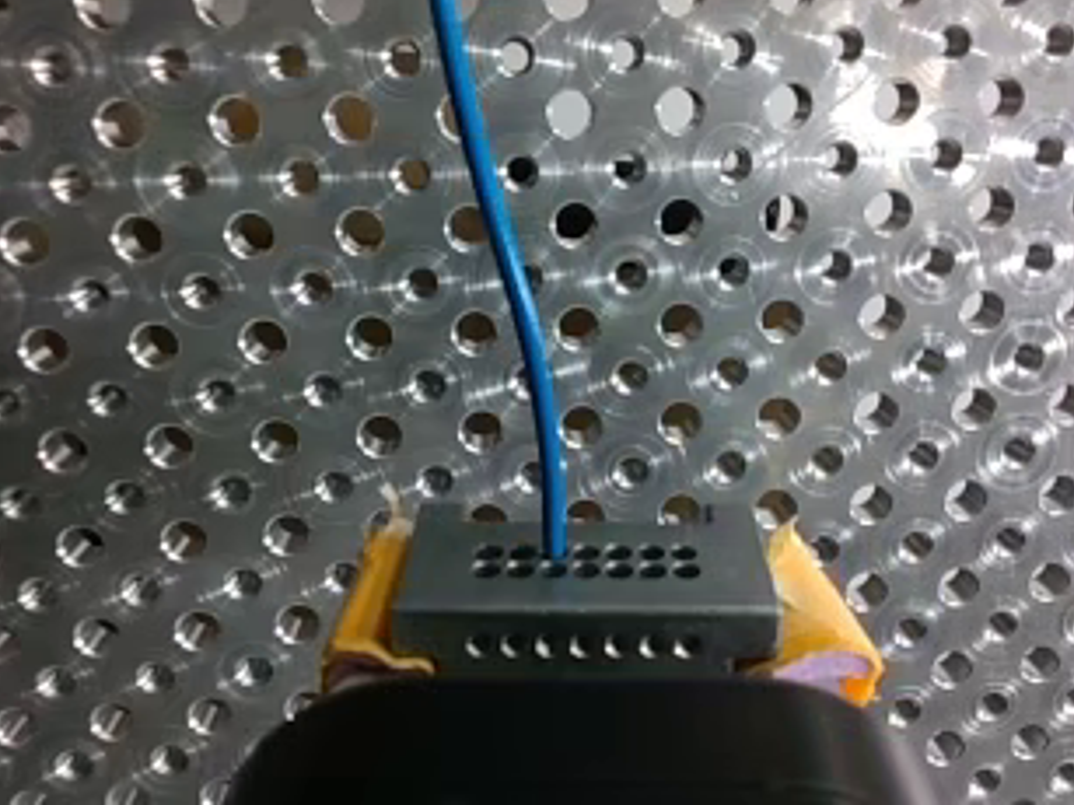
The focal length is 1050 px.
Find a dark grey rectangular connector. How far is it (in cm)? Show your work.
Location: (655, 600)
Opposite edges: (400, 589), (771, 589)
Apparent size = 771 - 400 = 371 px
Physical size ≈ 4.3 cm
Distance = focal length · physical size / apparent size = 1050 · 4.3 / 371 = 12.2 cm
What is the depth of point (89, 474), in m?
0.206
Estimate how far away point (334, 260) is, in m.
0.197
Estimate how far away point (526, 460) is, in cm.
21.2
